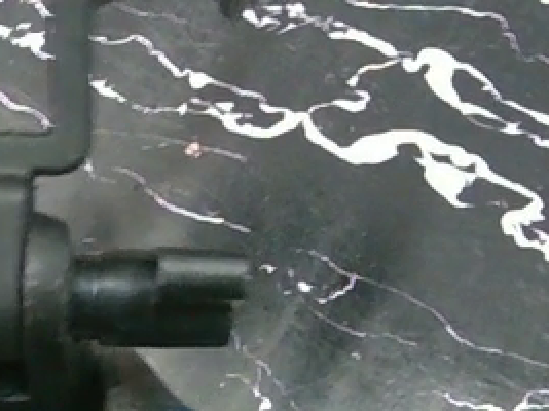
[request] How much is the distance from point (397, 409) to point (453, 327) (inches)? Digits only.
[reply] 1.4
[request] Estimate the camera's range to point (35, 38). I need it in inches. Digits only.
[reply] 13.9
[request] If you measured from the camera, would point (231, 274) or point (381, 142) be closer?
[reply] point (231, 274)
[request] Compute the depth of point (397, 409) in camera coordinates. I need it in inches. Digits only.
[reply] 11.9
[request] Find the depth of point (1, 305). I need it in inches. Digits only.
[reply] 4.0
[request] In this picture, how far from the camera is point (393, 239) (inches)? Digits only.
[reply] 13.1
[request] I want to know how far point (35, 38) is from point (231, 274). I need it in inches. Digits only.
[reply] 10.7
